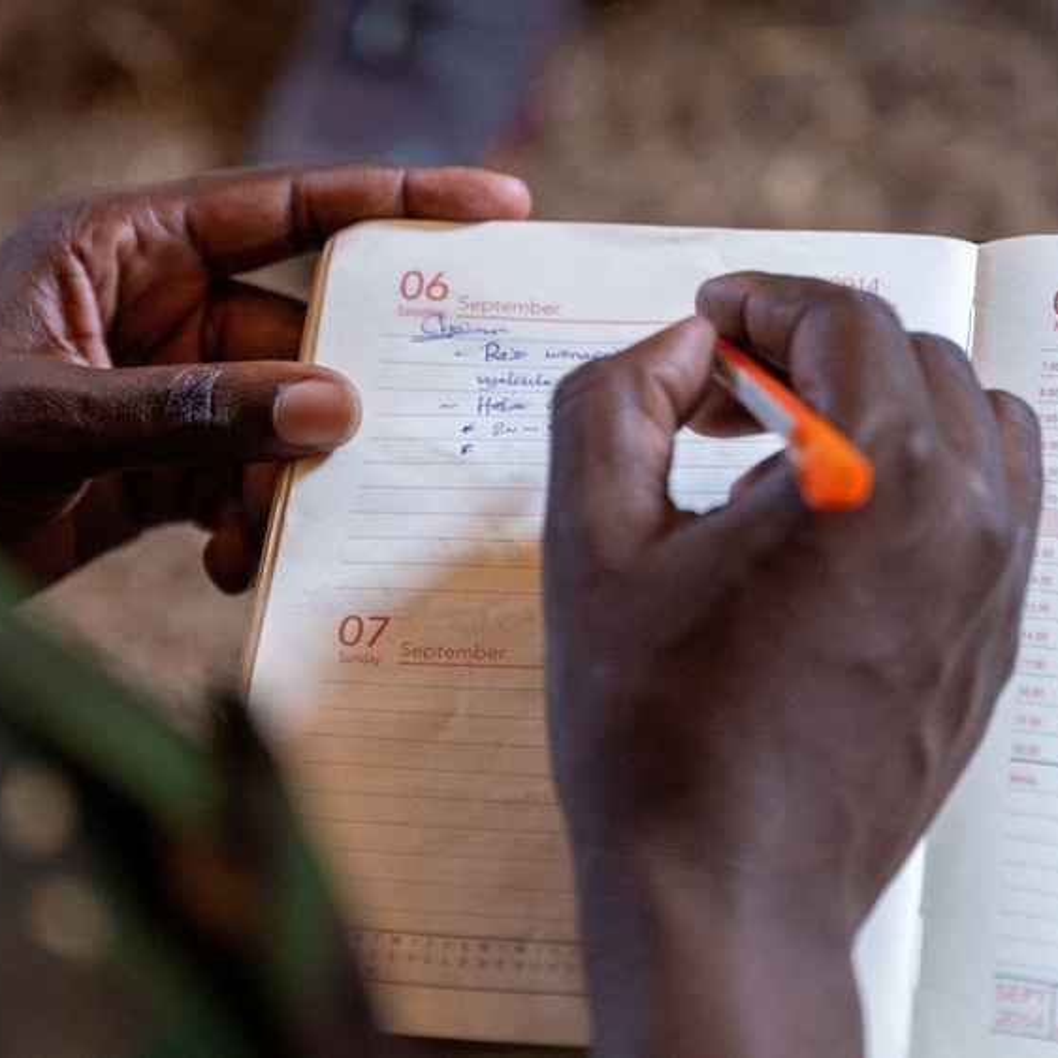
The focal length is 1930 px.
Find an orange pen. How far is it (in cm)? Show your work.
Pixel: (801, 432)
Edge pixels: (716, 339), (861, 503)
Apparent span = √((861 − 716)² + (503 − 339)²) = 219 px
Actual span ≈ 4.3 cm
Distance = focal length × actual span ÷ apparent span = 1930 × 4.3 ÷ 219 = 37.9 cm
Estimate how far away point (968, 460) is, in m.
0.387
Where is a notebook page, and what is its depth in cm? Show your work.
Pixel: (464, 584)
Edge pixels: (384, 1019), (571, 228)
Apparent span = √((571 − 384)² + (1019 − 228)²) = 813 px
Actual span ≈ 20.1 cm
Distance = focal length × actual span ÷ apparent span = 1930 × 20.1 ÷ 813 = 47.7 cm
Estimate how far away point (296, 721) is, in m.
0.468
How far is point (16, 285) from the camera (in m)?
0.539
